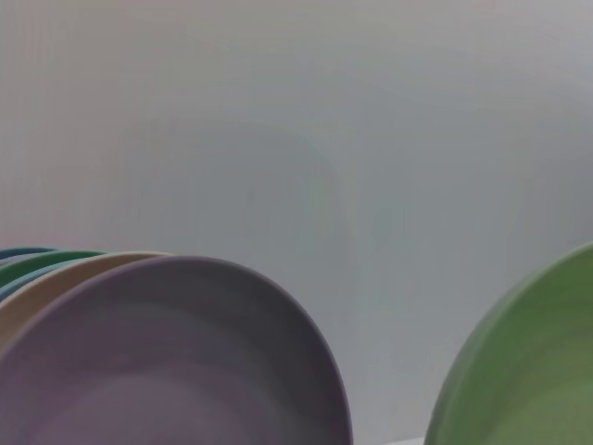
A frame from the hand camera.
Where along the depth axis is point (329, 398), counting from the camera? Reply in plain English. Answer: The camera depth at point (329, 398) is 286 mm.
Estimate how far from the lens point (325, 287) is. Reply in plain English. Answer: From the look of it, point (325, 287) is 499 mm from the camera.
Straight-line distance, point (329, 398) to point (329, 369)? Reply in plain English. Answer: Going straight from point (329, 398) to point (329, 369) covers 15 mm.
How far from the camera would you say point (149, 44) is? Reply in plain English. Answer: The camera depth at point (149, 44) is 435 mm.
How far into the scene is point (329, 369), counting from the camera? Reply in plain English. Answer: The distance from the camera to point (329, 369) is 283 mm.
Point (242, 341) is how far from point (149, 44)? Reply in plain English. Answer: A string stretched from point (149, 44) to point (242, 341) would measure 267 mm.
Find the distance between point (242, 341) and the camera. Reply in plain English. Answer: The camera sees point (242, 341) at a depth of 273 mm.
